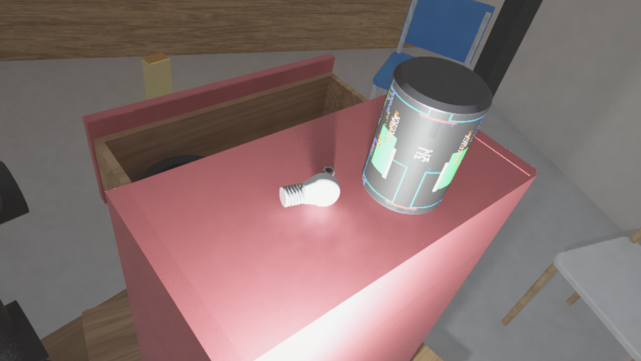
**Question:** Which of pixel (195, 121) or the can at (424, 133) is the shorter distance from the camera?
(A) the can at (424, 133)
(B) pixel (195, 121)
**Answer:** (A) the can at (424, 133)

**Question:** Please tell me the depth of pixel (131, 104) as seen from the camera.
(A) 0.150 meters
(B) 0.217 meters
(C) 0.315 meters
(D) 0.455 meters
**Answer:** (D) 0.455 meters

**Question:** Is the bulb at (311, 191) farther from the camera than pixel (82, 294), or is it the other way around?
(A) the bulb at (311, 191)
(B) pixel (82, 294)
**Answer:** (B) pixel (82, 294)

